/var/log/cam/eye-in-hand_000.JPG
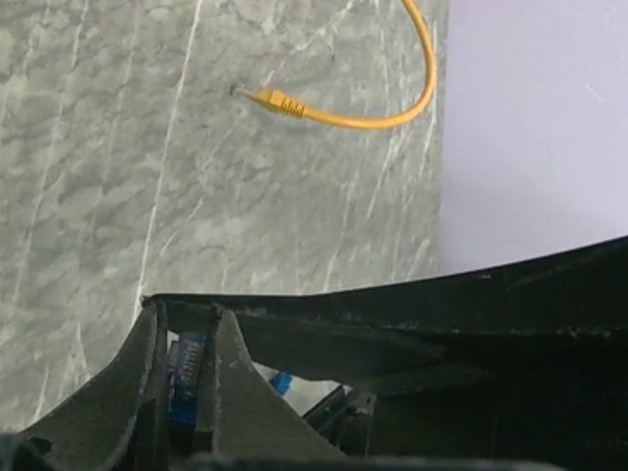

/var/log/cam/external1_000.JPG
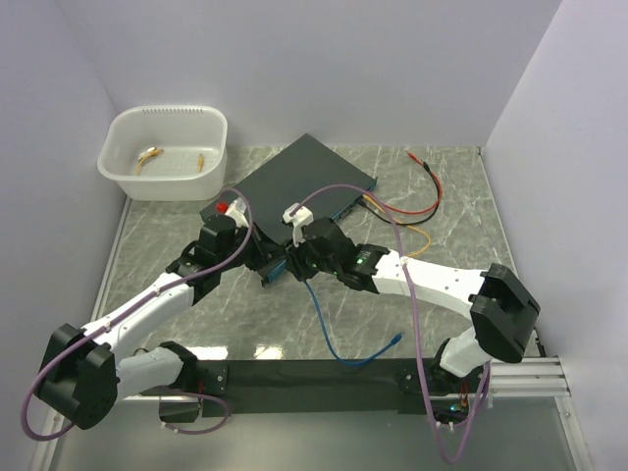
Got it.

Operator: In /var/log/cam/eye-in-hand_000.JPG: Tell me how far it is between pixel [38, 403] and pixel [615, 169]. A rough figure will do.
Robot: approx. 0.60m
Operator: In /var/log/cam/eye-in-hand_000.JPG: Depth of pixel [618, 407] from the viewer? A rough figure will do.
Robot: approx. 0.14m
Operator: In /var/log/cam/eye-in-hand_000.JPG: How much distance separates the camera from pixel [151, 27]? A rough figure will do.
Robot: approx. 0.33m
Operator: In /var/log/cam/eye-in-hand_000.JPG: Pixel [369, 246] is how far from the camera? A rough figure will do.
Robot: approx. 0.61m
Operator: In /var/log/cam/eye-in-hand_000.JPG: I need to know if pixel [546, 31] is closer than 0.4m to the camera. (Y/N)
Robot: N
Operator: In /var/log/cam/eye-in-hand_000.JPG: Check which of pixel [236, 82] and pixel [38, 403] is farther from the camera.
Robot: pixel [236, 82]
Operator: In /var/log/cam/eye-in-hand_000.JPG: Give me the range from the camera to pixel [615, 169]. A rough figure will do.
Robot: approx. 0.70m
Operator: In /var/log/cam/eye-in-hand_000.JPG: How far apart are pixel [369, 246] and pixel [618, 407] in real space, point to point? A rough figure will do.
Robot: approx. 0.47m
